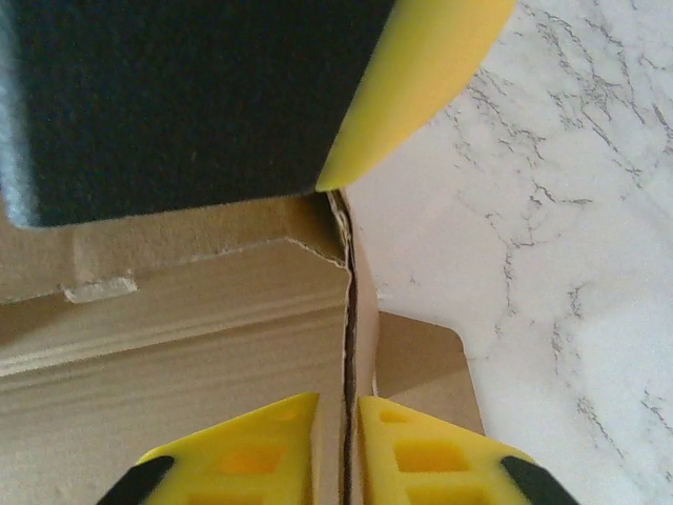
- the box wall at (189, 358) observed depth (millimeters): 215
- range to pixel (379, 432) (millimeters): 71
- pixel (523, 368) camera depth (millimeters): 200
- pixel (425, 158) depth estimate (millimeters): 223
- the box wall at (189, 358) to pixel (190, 195) dist (millimeters): 190
- pixel (190, 195) depth (millimeters): 45
- which farther pixel (537, 467) or pixel (191, 330): pixel (191, 330)
